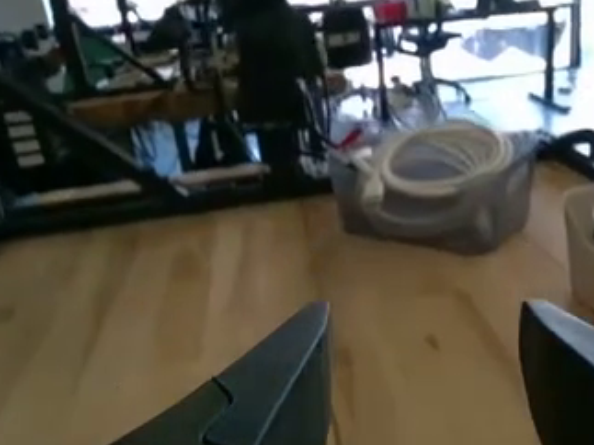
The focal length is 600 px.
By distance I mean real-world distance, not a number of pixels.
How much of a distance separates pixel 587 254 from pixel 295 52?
32.7 centimetres

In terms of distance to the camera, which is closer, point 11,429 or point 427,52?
point 11,429

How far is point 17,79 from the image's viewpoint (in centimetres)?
71.2

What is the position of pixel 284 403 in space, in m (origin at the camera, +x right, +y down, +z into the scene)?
(-0.001, 0.021, 0.070)

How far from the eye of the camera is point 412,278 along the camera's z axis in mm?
525

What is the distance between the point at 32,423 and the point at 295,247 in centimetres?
29.2

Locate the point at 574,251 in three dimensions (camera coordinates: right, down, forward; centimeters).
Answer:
(21.0, 2.1, 42.5)

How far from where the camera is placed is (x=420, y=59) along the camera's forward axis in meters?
3.965

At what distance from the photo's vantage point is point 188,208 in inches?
30.21

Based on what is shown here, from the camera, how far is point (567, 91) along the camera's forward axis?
4212 mm

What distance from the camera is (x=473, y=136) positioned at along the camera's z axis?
23.96 inches

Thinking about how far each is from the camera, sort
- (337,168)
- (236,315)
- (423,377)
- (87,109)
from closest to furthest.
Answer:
(423,377)
(236,315)
(337,168)
(87,109)

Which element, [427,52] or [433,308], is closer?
[433,308]

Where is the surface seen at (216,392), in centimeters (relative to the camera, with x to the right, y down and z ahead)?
(-0.9, 2.0, 7.2)

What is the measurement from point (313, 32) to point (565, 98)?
4.078m

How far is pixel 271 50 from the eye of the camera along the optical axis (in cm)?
57.4

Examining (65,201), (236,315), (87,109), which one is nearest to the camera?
(236,315)

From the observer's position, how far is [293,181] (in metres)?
0.768

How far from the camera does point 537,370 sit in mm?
92

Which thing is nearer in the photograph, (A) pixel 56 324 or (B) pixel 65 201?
(A) pixel 56 324

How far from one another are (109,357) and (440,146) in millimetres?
377

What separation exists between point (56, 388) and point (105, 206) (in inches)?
14.11

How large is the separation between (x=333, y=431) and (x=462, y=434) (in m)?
0.077
